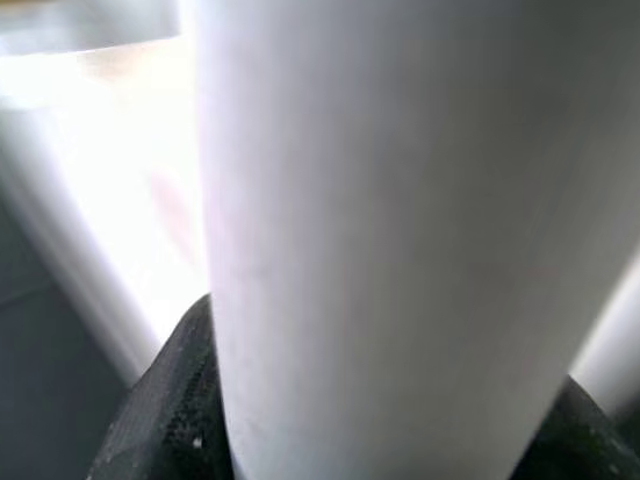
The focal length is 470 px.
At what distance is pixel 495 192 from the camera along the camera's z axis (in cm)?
4.7

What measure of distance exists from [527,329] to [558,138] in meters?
0.02

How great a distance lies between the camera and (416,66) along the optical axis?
0.136 ft

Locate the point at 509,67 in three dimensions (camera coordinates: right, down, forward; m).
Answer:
(0.017, -0.015, 0.041)

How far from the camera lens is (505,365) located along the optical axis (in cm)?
5.8

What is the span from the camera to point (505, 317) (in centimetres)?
5.5

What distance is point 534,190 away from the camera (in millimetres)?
48

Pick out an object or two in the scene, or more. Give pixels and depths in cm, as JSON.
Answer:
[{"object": "leg", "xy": [417, 233], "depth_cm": 4.8}]

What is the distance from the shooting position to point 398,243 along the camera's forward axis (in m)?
0.05

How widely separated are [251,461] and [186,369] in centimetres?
1.5

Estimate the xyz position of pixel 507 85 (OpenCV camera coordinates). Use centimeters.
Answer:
(1.7, -1.4, 4.2)

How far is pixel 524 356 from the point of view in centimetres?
5.9

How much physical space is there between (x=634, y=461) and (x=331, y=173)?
5.3 cm

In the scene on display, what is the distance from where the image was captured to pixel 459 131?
0.04 meters
